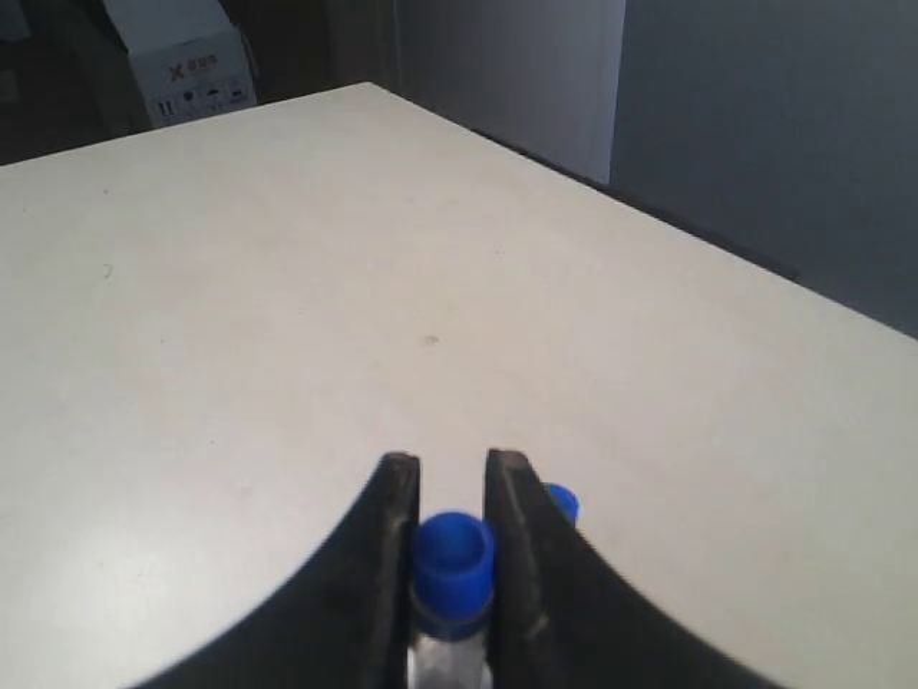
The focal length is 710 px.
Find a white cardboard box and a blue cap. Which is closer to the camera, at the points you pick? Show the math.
White cardboard box: pixel (187, 50), depth ≈ 128.3 cm
Blue cap: pixel (453, 544), depth ≈ 9.6 cm
Depths: 9.6 < 128.3
Answer: blue cap
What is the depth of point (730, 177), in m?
0.793
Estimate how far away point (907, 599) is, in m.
0.243
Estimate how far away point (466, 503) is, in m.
0.282
